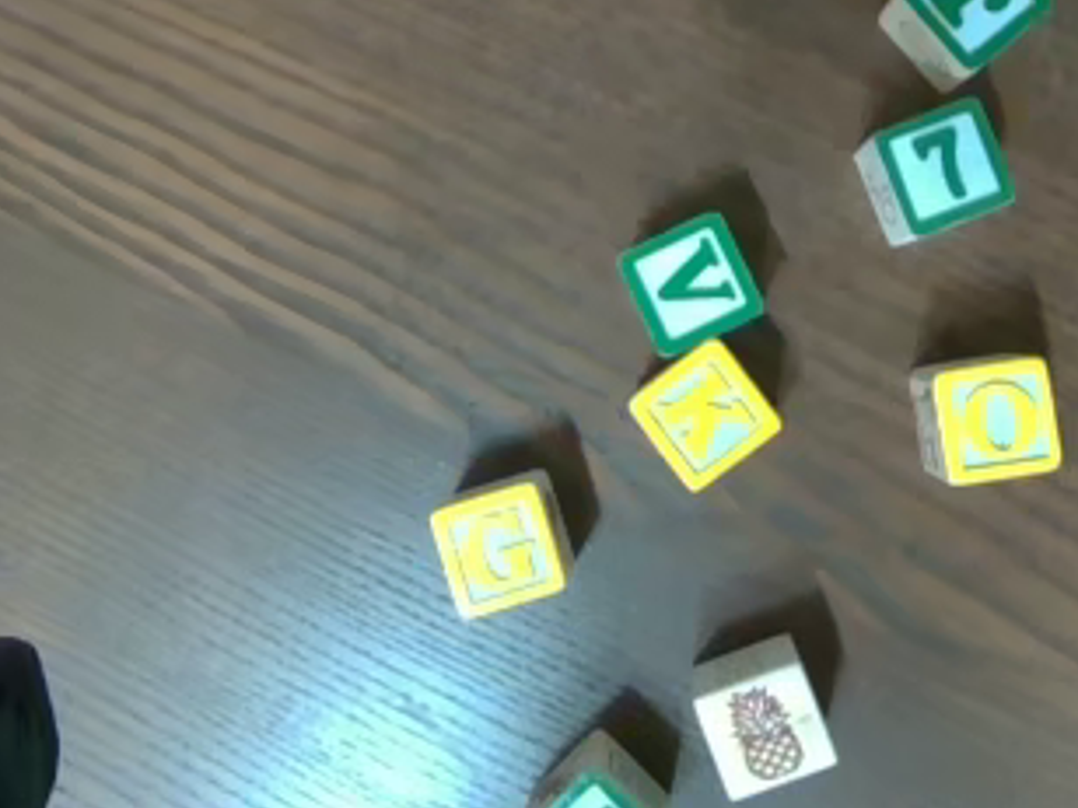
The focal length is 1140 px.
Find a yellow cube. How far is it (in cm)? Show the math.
Location: (701, 410)
Opposite edges: (668, 366), (737, 459)
Size in the image = √((737 − 668)² + (459 − 366)²) = 116 px
True size ≈ 3.0 cm
Depth = focal length × true size ÷ size in the image = 1140 × 3.0 ÷ 116 = 29.5 cm
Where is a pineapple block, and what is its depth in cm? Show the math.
Location: (764, 722)
Opposite edges: (708, 737), (813, 698)
Size in the image = √((813 − 708)² + (737 − 698)²) = 112 px
True size ≈ 2.9 cm
Depth = focal length × true size ÷ size in the image = 1140 × 2.9 ÷ 112 = 29.5 cm
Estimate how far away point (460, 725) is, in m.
0.33
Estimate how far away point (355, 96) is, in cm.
33.9
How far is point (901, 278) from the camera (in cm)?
32.7
